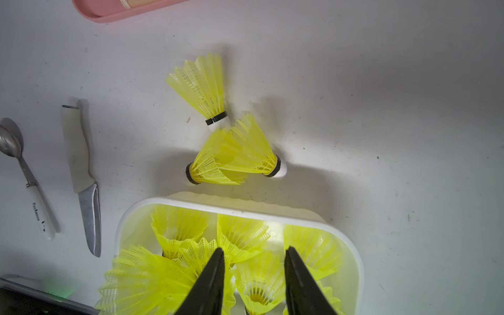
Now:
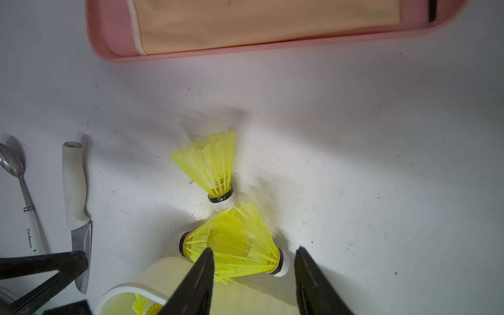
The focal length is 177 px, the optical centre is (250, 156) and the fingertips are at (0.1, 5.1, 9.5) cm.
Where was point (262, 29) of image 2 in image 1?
out of view
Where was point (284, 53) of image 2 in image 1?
out of view
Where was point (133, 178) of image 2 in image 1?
[133, 130]
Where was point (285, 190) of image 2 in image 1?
[274, 108]
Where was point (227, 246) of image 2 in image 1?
[229, 157]
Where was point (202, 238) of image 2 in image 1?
[206, 157]
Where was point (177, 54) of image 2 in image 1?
[159, 3]
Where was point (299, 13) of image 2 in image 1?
out of view
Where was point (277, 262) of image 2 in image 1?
[275, 166]
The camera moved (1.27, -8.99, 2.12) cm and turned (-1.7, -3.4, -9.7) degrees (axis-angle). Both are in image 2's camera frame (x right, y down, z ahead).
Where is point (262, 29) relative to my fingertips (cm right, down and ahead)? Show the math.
In image 1: out of view, so can't triangulate
Depth by eye ≈ 17.6 cm
Right of the camera ≈ 1.1 cm
Down from the camera ≈ -11.8 cm
From the fingertips = (right, down, depth) - fingertips = (1.1, -11.8, 17.6) - (0.1, 5.1, 9.5) = (1.0, -16.9, 8.1) cm
If I closed now, would that point be between the fingertips? no
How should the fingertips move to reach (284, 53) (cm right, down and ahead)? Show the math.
In image 1: out of view, so can't triangulate
Depth by eye ≈ 18.1 cm
Right of the camera ≈ 3.4 cm
Down from the camera ≈ -9.9 cm
From the fingertips = (right, down, depth) - fingertips = (3.4, -9.9, 18.1) - (0.1, 5.1, 9.5) = (3.3, -15.0, 8.6) cm
If I closed now, would that point be between the fingertips? no
